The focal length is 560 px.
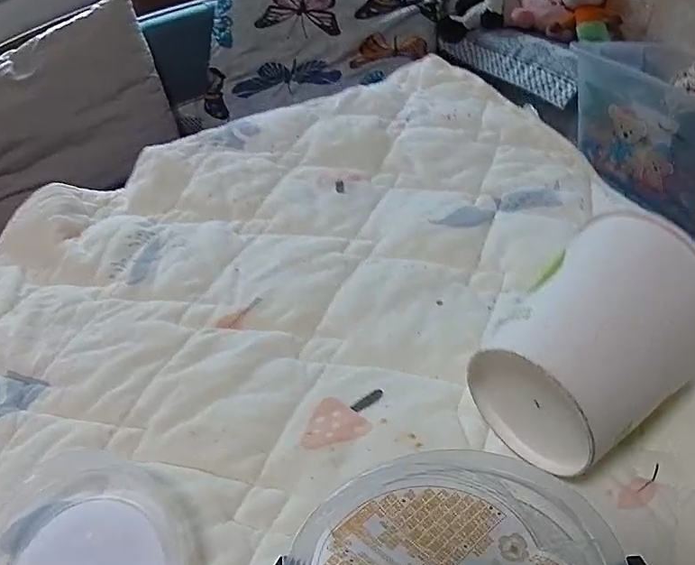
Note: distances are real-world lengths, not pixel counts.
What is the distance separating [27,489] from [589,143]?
1098 mm

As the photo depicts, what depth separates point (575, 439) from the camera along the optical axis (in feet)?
0.511

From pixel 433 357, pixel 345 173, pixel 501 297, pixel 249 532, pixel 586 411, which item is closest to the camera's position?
pixel 586 411

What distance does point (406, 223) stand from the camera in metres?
0.321

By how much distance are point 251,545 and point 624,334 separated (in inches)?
5.53

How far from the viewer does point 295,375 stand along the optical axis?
23.2 cm

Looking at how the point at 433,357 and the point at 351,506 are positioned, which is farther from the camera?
the point at 433,357

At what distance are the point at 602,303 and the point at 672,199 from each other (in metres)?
0.872

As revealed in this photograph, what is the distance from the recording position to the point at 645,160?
89.7 cm

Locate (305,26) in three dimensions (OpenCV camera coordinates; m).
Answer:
(-0.134, -0.667, 1.335)

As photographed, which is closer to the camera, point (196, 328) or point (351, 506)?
point (351, 506)

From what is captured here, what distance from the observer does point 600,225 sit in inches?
7.63

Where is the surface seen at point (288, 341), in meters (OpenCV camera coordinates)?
(-0.027, 0.026, 0.250)

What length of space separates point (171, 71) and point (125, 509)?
1387 mm

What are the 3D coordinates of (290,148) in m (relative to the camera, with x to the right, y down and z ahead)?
(-0.044, -0.101, 0.408)

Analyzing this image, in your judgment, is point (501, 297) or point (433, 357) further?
point (501, 297)

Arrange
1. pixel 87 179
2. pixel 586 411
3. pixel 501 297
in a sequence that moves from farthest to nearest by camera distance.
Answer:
pixel 87 179 > pixel 501 297 > pixel 586 411

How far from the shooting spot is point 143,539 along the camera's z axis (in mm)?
177

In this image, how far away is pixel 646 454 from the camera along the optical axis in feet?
0.581

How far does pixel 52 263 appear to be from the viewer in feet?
1.128

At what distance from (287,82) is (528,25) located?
615 mm

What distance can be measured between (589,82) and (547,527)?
3.467ft

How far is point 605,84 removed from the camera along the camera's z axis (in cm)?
92.4
